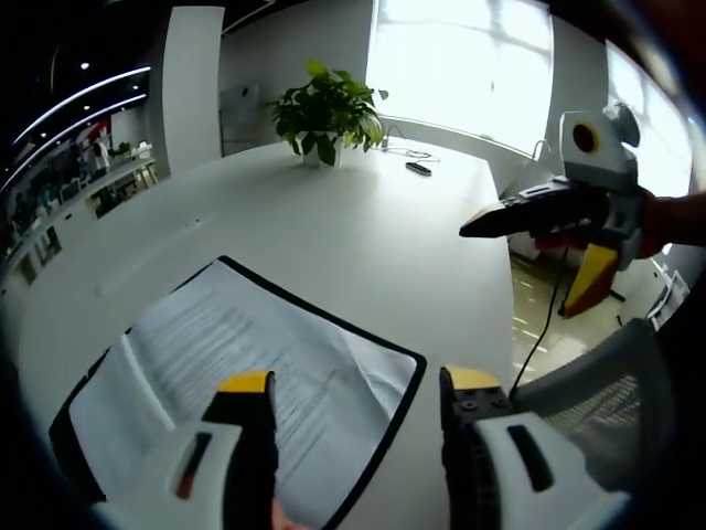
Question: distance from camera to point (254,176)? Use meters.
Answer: Looks like 0.638 m.

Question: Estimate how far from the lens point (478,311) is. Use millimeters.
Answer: Maybe 267 mm.

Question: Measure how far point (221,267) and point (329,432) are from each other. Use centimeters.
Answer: approx 25.8 cm

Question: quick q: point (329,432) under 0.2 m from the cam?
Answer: yes

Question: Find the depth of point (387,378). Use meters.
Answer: 0.183 m or so.

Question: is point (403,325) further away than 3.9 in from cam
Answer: yes

